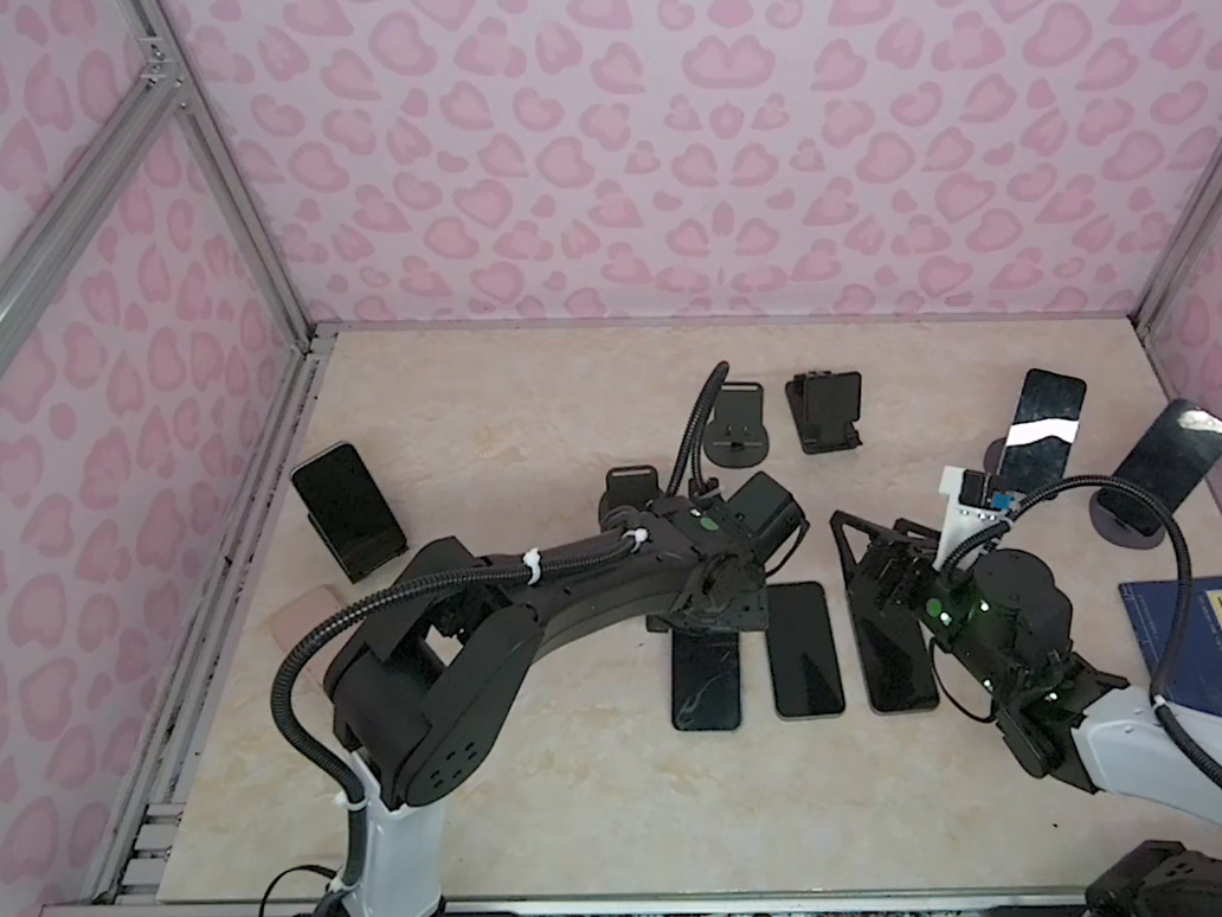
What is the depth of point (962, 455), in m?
1.094
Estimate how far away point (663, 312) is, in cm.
124.8
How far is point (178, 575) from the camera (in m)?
0.991
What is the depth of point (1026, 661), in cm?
66.0
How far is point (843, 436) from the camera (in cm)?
108.2
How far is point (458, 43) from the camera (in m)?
0.957
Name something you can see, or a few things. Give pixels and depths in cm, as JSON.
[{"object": "black phone", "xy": [803, 643], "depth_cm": 92.9}, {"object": "black phone", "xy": [1174, 455], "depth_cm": 94.2}, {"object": "black phone", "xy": [1043, 423], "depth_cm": 102.7}, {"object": "black phone left side", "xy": [346, 512], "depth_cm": 92.3}, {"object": "round stand", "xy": [1114, 528], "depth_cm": 102.6}]
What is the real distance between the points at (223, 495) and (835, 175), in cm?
85.1
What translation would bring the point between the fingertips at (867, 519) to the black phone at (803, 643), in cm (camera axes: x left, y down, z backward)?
5.1, 14.0, -7.3
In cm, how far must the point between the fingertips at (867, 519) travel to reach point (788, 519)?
13.1
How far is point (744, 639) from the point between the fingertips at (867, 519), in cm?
18.6
